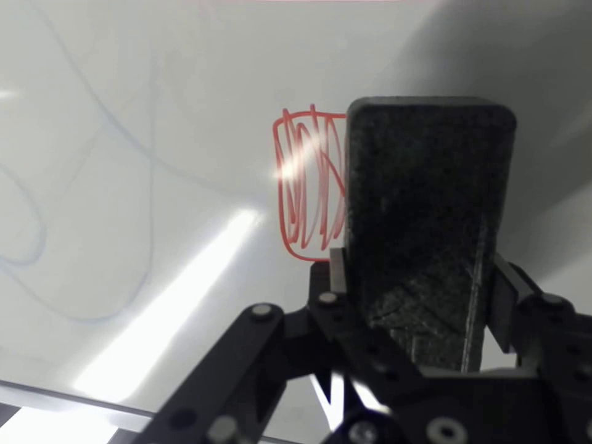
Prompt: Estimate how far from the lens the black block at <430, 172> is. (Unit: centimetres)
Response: 13.2

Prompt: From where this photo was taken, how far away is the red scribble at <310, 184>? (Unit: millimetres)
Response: 205

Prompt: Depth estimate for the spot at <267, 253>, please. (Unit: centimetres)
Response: 22.6

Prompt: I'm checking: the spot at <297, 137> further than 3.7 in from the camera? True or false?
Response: true

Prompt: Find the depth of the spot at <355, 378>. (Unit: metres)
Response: 0.092

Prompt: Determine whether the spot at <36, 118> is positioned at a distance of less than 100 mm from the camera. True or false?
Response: false

